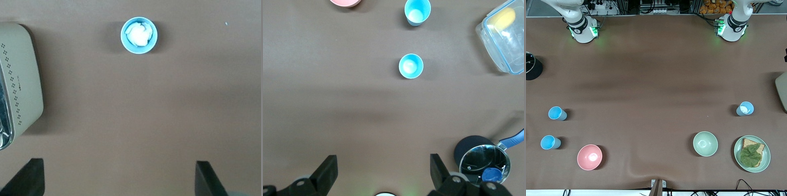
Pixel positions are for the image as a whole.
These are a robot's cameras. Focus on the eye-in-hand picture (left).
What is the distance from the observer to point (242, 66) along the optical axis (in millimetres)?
622

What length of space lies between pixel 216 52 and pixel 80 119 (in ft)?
1.267

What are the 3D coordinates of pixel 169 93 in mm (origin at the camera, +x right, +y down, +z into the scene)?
(100, -13, 653)

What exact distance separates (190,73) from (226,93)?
106mm

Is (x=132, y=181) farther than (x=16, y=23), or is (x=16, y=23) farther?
(x=132, y=181)

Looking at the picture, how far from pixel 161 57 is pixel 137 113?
0.157 meters

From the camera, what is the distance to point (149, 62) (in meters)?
0.634

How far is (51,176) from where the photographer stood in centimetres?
74.4

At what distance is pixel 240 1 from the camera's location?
57.8 cm

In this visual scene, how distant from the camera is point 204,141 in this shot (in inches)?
26.99

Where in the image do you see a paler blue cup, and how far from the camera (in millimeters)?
[139, 35], 575 millimeters

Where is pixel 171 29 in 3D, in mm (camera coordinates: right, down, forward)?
(99, -165, 607)

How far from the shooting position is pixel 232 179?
0.715 m

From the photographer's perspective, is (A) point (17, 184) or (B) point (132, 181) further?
(B) point (132, 181)

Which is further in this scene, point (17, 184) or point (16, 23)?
point (16, 23)

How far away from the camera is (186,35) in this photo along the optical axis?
1.995ft

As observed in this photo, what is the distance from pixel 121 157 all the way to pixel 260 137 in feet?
1.212

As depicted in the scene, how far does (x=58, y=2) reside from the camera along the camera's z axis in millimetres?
601
